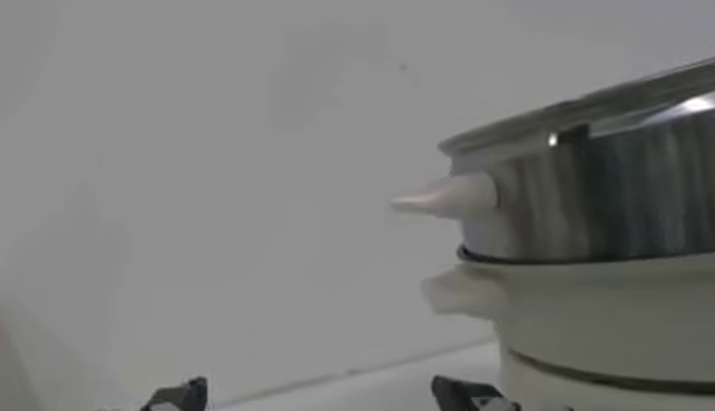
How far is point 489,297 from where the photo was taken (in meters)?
0.315

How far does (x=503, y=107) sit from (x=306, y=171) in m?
0.228

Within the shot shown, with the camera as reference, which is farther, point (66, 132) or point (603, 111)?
point (66, 132)

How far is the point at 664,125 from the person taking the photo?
238mm

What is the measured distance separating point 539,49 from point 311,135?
0.266 m

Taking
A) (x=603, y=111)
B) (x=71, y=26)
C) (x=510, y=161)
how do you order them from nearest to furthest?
(x=603, y=111) → (x=510, y=161) → (x=71, y=26)

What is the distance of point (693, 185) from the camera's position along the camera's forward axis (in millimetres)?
234

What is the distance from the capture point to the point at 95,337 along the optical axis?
62.8cm

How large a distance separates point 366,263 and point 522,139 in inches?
15.24

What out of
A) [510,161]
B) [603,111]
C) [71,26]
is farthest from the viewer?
[71,26]

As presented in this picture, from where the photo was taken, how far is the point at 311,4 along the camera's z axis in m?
0.638

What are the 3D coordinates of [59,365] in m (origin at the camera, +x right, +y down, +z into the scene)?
(-0.354, 0.189, 0.625)

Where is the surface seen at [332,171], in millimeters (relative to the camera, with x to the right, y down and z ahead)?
(-30, -37, 644)

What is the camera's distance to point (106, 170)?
623 millimetres

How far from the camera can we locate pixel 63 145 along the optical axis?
0.619 m

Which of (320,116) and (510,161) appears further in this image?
(320,116)

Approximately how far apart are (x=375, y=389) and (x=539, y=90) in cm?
37.3

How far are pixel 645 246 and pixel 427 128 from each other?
16.58 inches

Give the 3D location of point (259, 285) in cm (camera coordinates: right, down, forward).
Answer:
(-11.3, 9.3, 64.1)

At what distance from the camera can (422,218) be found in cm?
65.4

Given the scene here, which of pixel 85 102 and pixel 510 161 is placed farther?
pixel 85 102

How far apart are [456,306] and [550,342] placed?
53 mm

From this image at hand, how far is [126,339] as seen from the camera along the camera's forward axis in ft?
2.070
